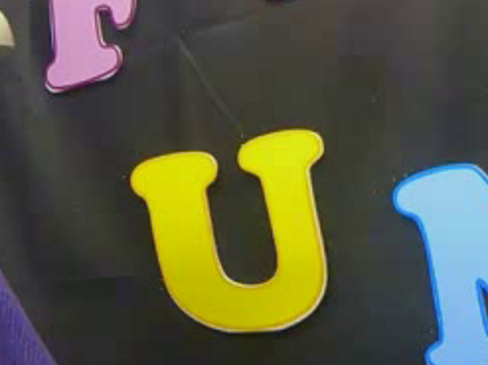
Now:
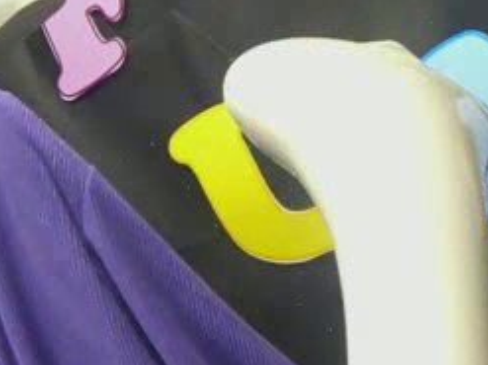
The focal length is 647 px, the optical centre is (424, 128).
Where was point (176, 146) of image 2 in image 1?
[139, 178]
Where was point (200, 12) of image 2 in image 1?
[205, 49]
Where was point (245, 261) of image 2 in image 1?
[173, 312]
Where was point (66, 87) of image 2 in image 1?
[53, 78]
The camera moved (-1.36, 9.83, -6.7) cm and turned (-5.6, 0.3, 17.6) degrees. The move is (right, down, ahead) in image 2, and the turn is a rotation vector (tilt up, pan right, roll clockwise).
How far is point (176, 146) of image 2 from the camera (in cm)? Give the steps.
Same point in image 1: (139, 178)
Lens distortion: too large to triangulate
Depth: about 98.8 cm
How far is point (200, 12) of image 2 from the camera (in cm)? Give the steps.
Same point in image 1: (205, 49)
Lens distortion: too large to triangulate
Depth: about 98.2 cm
